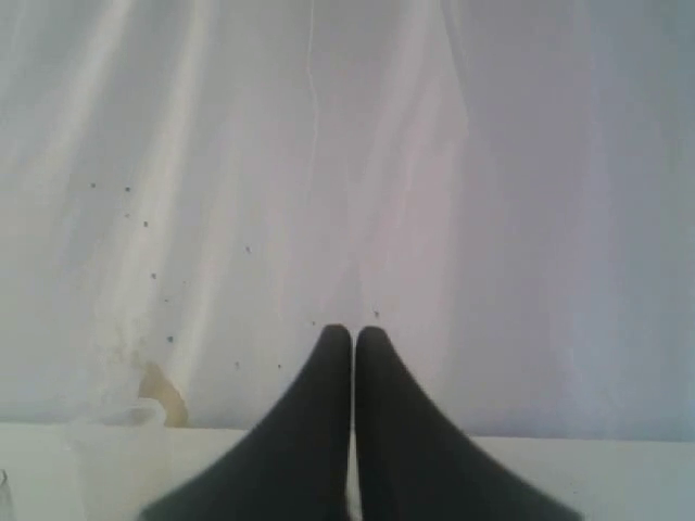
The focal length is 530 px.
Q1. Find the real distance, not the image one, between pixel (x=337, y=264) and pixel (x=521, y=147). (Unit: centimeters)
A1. 28.5 centimeters

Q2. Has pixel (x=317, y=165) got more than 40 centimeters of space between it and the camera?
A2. yes

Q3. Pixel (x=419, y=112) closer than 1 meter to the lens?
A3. yes

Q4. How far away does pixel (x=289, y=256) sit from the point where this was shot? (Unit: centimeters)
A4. 75.4 centimeters

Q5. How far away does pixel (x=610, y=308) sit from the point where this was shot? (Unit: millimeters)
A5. 665 millimeters

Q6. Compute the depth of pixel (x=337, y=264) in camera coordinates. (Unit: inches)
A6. 29.1 inches

